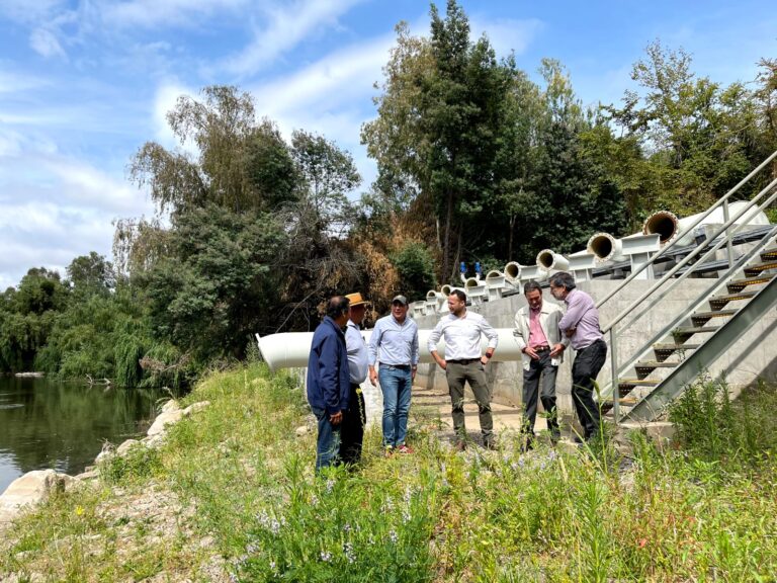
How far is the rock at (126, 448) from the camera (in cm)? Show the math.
Endpoints: (116, 454), (137, 439)
Actual span ≈ 38.4 cm
Span in pixels = sqrt((137 - 116)^2 + (454 - 439)^2) = 26 px
Focal length ≈ 590 px
Distance from the camera = focal length * actual span / span in pixels = 590 * 38.4 / 26 = 871.4 cm
